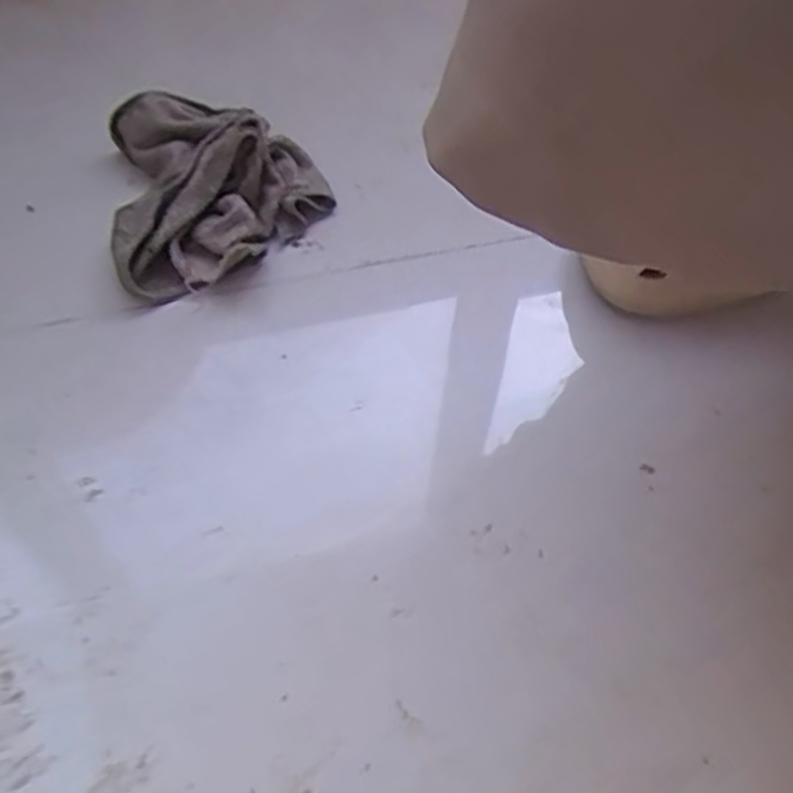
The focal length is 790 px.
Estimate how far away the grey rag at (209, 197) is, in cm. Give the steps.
Edge pixels: (116, 211), (333, 211)
Physical size ≈ 14.4 cm
Size in pixels = 333 − 116 = 217 px
Distance from the camera = focal length × physical size ÷ size in pixels = 790 × 14.4 ÷ 217 = 52.4 cm
